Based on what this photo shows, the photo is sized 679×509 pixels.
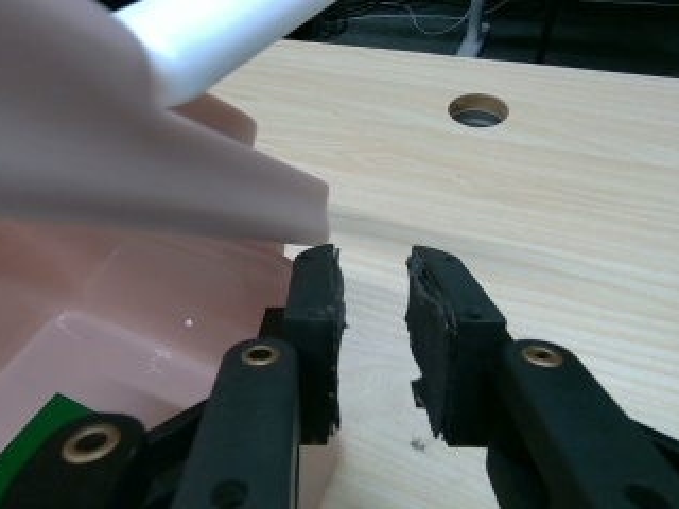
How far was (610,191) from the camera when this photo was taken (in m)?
0.32

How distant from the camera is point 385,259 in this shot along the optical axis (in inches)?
11.84

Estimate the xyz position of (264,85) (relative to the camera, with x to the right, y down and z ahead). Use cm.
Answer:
(-7.4, -16.5, 44.7)

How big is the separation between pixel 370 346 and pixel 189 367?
0.341ft

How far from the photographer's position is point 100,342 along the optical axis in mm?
277

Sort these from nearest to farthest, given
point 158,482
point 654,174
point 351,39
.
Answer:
point 158,482 → point 654,174 → point 351,39

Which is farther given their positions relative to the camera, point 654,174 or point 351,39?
point 351,39

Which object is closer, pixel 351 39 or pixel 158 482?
pixel 158 482

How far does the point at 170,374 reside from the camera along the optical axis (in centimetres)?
26.0

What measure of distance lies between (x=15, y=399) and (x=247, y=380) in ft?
0.88

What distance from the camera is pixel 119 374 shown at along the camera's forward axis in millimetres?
263

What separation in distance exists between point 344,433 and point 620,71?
5.292 ft

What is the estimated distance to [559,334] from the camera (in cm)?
25.7

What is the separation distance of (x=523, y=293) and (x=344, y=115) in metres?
0.22

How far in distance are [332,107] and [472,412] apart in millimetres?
371

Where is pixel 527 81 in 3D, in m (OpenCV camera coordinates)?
(0.167, -0.154, 0.411)

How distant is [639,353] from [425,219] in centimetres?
14.6

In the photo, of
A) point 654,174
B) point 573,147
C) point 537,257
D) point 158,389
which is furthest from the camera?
point 573,147

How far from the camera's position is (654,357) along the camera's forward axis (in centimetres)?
24.4

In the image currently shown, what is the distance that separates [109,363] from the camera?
26.8 cm

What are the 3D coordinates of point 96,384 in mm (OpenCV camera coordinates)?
(-139, 75, 260)

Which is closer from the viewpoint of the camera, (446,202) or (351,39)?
(446,202)

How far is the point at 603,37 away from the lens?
155.8 centimetres
